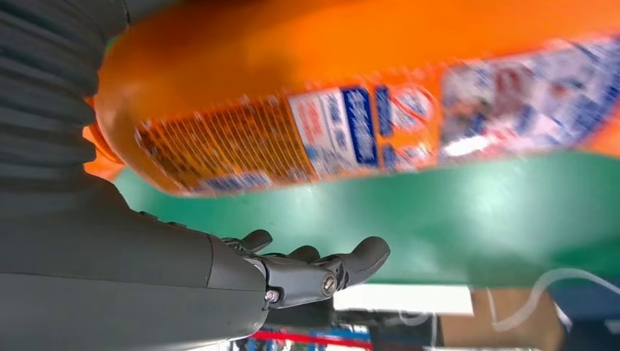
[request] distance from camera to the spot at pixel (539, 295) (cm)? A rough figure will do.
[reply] approximately 56 cm
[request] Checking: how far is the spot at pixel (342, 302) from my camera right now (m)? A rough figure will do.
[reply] approximately 0.68 m
